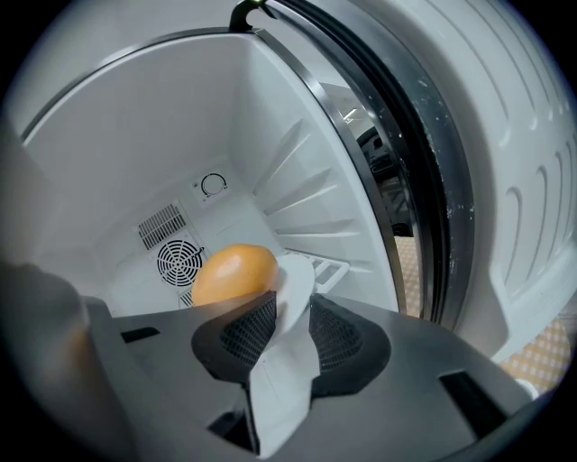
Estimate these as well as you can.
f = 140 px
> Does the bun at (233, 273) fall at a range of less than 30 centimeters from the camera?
Yep
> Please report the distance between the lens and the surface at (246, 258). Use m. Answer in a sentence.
The distance from the camera to the surface at (246, 258) is 0.118 meters.
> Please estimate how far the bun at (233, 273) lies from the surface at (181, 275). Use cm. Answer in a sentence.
Measured point to point, the bun at (233, 273) and the surface at (181, 275) are 16.9 centimeters apart.
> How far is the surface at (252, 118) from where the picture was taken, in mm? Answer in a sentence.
The surface at (252, 118) is at a depth of 118 millimeters.
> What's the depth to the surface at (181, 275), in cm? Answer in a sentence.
The surface at (181, 275) sits 19.6 centimeters from the camera.
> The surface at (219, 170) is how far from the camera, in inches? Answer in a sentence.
The surface at (219, 170) has a depth from the camera of 9.0 inches.
